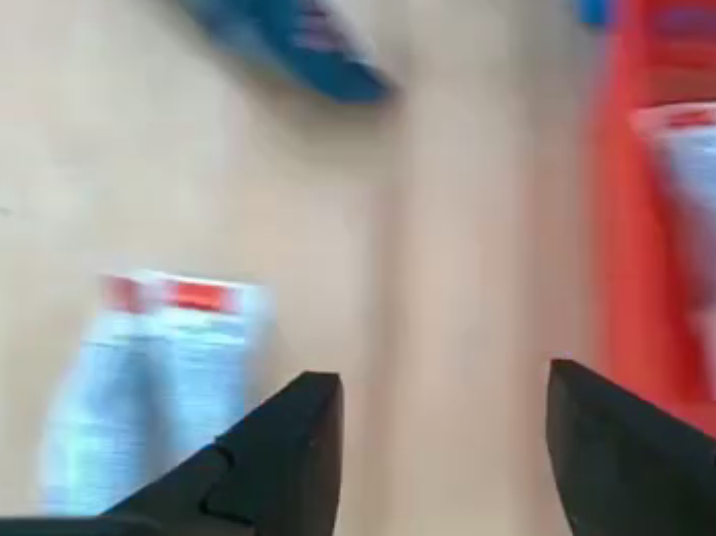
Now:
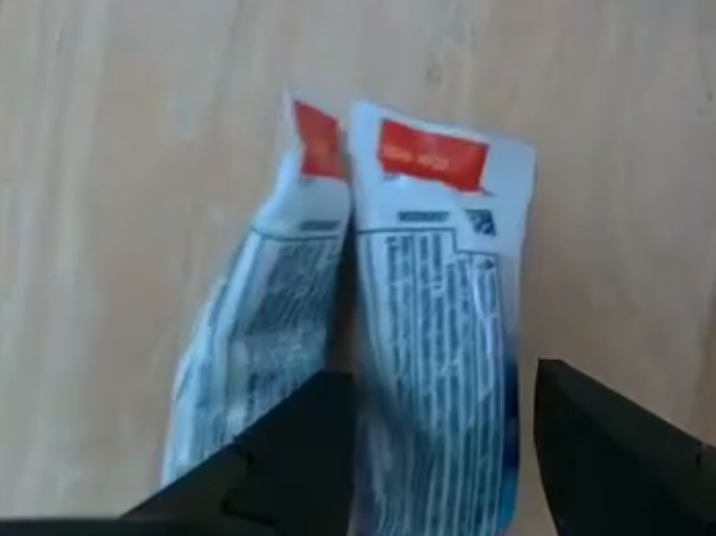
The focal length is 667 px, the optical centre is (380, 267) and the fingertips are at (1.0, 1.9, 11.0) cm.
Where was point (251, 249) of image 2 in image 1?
[91, 353]
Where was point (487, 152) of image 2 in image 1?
[228, 291]
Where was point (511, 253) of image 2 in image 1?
[249, 344]
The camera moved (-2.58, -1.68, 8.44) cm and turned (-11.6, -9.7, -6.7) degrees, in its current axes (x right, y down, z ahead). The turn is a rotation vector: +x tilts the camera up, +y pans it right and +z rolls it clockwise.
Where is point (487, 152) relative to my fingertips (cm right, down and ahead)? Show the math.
Same point in image 1: (228, 291)
Lens distortion: small
With the camera's turn undone = (228, 291) rotated by (11.6, 9.7, 6.7) degrees = (348, 145)
Parallax in x = 348 - 487 = -139 px
Pixels from centre = 348 - 380 = -32 px
Depth = (focal length * move right - pixels from centre * move ahead) / parallax = (667 * (-2.58) - (-32) * 8.44) / (-139) = (-1720.86 - (-270.08)) / (-139) = -1450.78 / (-139) = 10.4 cm
Right of the camera = (x - centre x) * depth / focal length = (487 - 380) * 10.4 / 667 = 1.7 cm
Down from the camera = (y - centre y) * depth / focal length = (152 - 267) * 10.4 / 667 = -1.8 cm
Offset = (right, down, depth) - fingertips = (1.7, -1.8, 10.4) - (1.0, 1.9, 11.0) = (0.7, -3.7, -0.6) cm
Would closing now pinch that exact spot? no
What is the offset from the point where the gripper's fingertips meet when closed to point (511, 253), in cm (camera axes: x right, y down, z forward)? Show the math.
Same point in image 1: (249, 344)
Lens distortion: small
With the camera's turn undone = (249, 344) rotated by (11.6, 9.7, 6.7) degrees = (364, 199)
Parallax in x = 364 - 511 = -147 px
Pixels from centre = 364 - 380 = -16 px
Depth = (focal length * move right - pixels from centre * move ahead) / parallax = (667 * (-2.58) - (-16) * 8.44) / (-147) = (-1720.86 - (-135.04)) / (-147) = -1585.82 / (-147) = 10.8 cm
Right of the camera = (x - centre x) * depth / focal length = (511 - 380) * 10.8 / 667 = 2.1 cm
Down from the camera = (y - centre y) * depth / focal length = (253 - 267) * 10.8 / 667 = -0.2 cm
Offset = (right, down, depth) - fingertips = (2.1, -0.2, 10.8) - (1.0, 1.9, 11.0) = (1.1, -2.1, -0.2) cm
Would closing now pinch that exact spot? no
